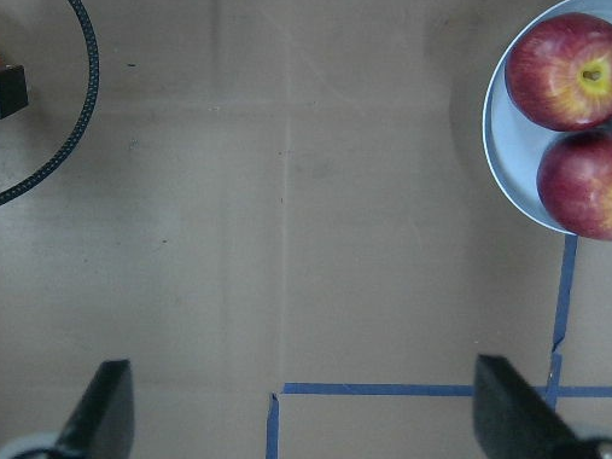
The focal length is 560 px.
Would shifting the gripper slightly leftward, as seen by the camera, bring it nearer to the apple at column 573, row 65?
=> No
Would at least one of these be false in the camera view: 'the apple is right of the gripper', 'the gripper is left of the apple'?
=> No
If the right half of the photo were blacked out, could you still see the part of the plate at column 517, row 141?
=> No
